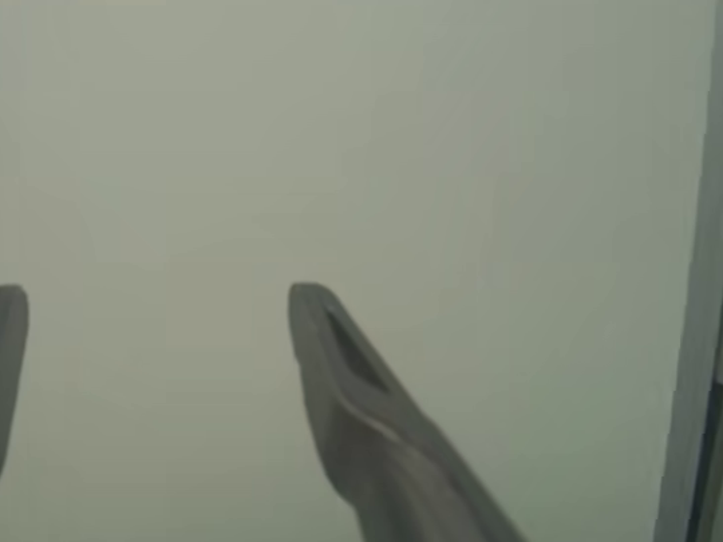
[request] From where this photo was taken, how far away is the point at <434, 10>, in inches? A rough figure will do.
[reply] Around 25 inches
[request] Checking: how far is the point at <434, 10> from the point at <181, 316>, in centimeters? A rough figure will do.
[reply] Around 39 centimeters
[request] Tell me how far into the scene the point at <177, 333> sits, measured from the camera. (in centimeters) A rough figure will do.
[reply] Around 70 centimeters
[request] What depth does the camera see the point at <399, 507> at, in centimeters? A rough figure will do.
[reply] Around 7 centimeters
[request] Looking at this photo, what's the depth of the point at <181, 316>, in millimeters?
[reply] Around 691 millimeters
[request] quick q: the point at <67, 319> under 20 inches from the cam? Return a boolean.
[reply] False
